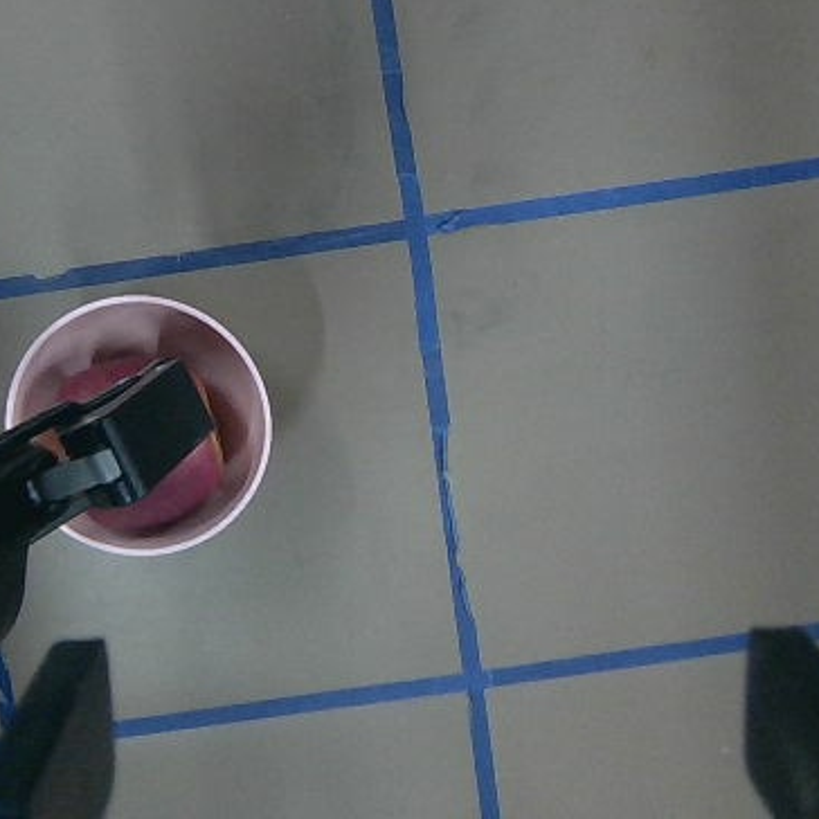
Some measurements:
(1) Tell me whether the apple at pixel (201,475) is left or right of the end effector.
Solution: Left
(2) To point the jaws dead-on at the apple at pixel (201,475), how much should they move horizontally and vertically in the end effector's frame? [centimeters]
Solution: Left by 8.3 centimeters, down by 6.9 centimeters
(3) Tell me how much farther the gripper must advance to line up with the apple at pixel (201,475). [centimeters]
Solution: 33.0 centimeters
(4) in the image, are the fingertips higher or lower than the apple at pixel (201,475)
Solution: Lower
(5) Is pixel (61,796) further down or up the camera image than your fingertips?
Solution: Down
